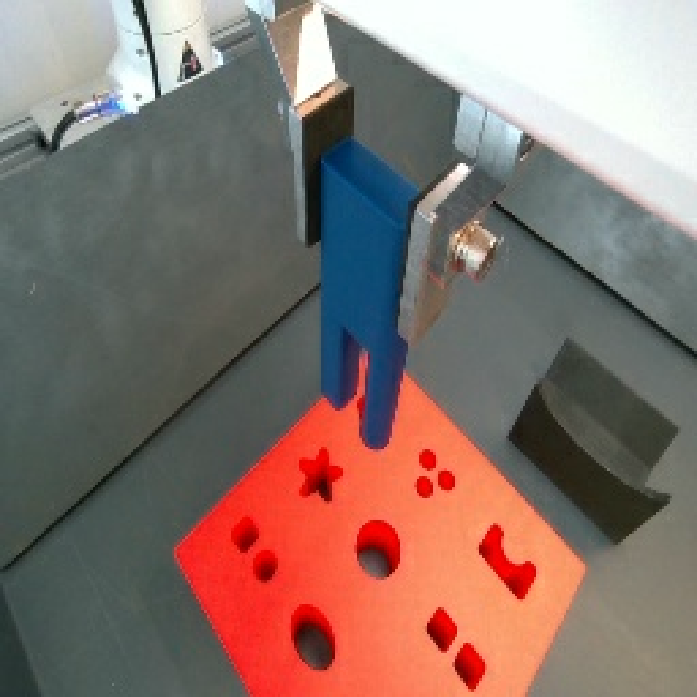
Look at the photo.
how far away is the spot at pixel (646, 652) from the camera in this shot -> 13.9 in
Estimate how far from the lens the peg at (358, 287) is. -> 6.0 in
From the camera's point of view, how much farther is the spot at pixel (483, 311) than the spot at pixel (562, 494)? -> 4.2 in
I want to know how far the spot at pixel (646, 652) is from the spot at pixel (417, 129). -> 19.7 in
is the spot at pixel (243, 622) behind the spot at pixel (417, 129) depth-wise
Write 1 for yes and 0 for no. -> 0
